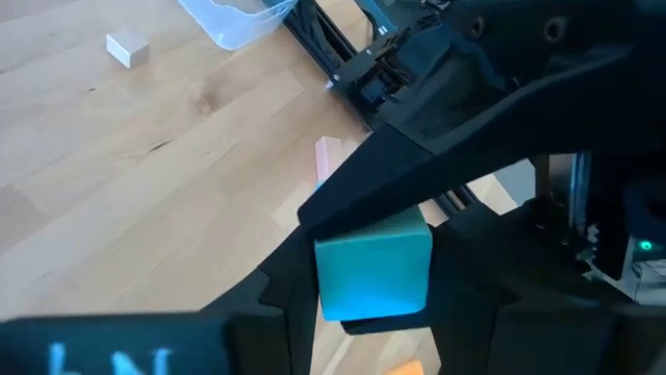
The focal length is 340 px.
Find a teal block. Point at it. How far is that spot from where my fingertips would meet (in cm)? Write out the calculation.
Where the fingertips would meet: pixel (365, 244), depth ≈ 10.9 cm
Teal block: pixel (372, 264), depth ≈ 8.8 cm
Ahead = object depth − fingertip depth = 8.8 − 10.9 = -2.1 cm
Right of the fingertips ≈ 0.0 cm
Down from the fingertips ≈ 0.1 cm
Straight-line distance = √(ahead² + right² + down²) = √((-2.1)² + 0.0² + 0.1²) = 2.1 cm
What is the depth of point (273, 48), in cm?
51.8
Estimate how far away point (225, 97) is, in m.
0.448
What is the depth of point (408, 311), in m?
0.094
